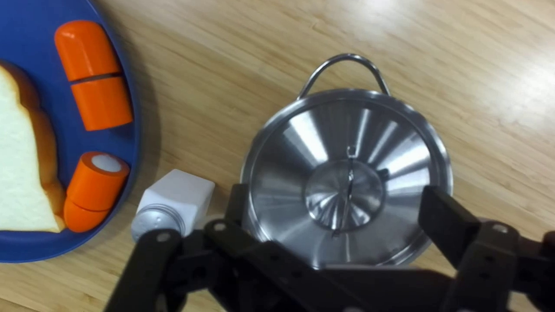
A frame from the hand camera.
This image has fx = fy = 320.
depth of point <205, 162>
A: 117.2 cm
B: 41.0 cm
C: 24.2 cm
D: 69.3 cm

C: 24.2 cm

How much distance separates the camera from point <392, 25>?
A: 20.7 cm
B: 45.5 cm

A: 20.7 cm

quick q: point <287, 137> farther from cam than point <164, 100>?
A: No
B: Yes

A: No

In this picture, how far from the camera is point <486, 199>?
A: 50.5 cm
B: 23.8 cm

B: 23.8 cm

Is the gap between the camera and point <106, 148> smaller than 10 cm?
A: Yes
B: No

B: No

